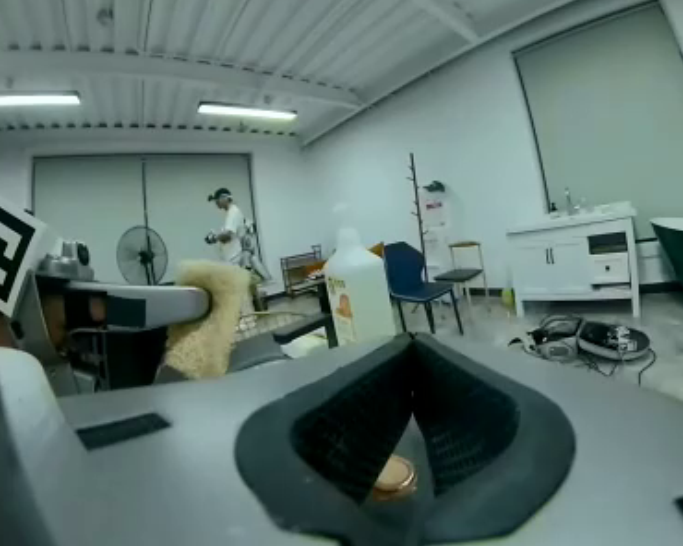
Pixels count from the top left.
the spot at <316, 72> vs the spot at <504, 2> depth delta (meters) ... 1.35
depth of the spot at <335, 137> (meters) ... 4.33
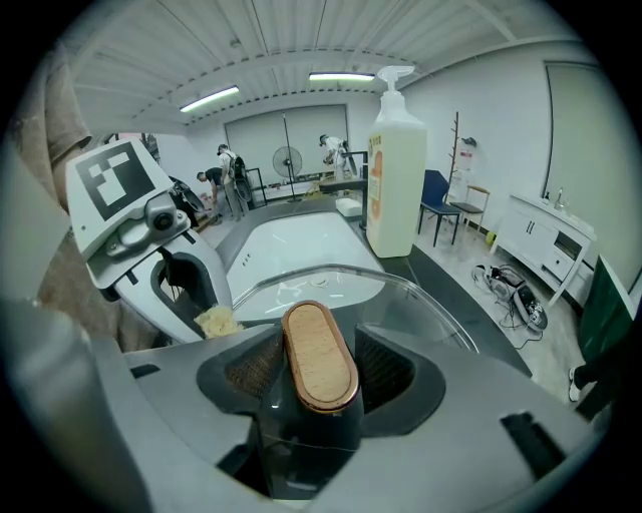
the spot at <375, 261> vs the scrubber at <216, 322> depth delta (meters) ... 0.16
depth of the lid at <331, 287> (meters) ... 0.22
